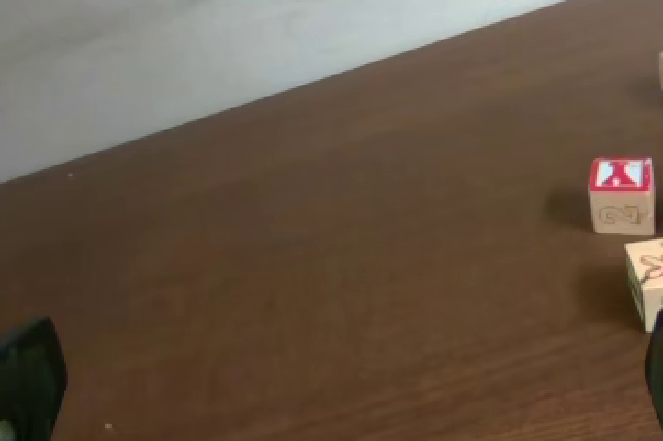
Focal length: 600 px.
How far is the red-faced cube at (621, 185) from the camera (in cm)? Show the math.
Physical size ≈ 4.1 cm
Opposite edges: (621, 158), (621, 234)
Size in pixels = 234 - 158 = 76 px
Distance = focal length × physical size / size in pixels = 600 × 4.1 / 76 = 32.4 cm
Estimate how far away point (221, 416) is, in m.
0.309
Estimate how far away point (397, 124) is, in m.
0.507
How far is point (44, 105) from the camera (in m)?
0.639
